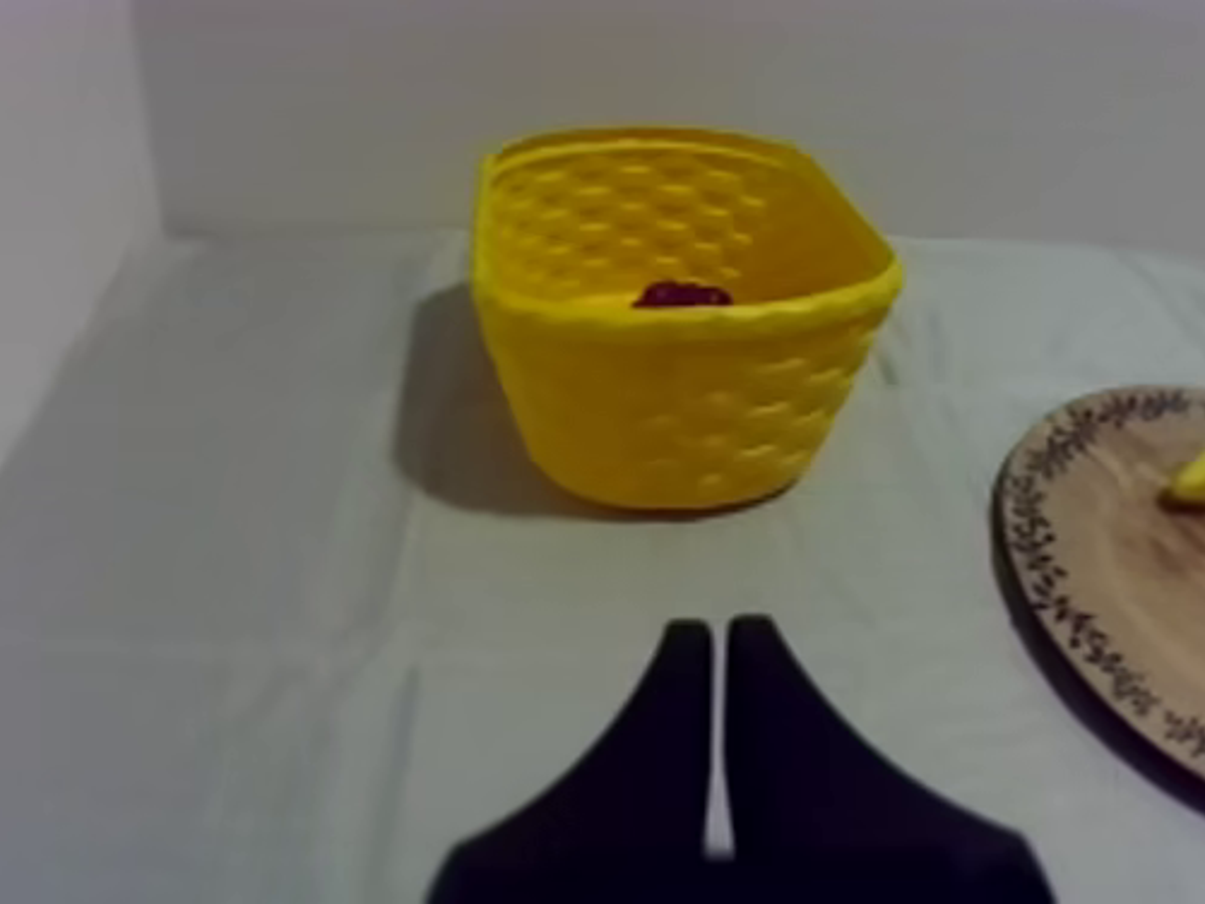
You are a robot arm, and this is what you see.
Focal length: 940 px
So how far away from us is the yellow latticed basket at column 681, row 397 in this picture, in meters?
~0.380 m
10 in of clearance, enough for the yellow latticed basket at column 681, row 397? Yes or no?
yes
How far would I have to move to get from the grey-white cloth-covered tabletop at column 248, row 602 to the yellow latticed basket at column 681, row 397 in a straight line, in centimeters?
~20.9 cm
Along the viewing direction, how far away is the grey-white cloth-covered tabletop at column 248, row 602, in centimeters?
~37.1 cm
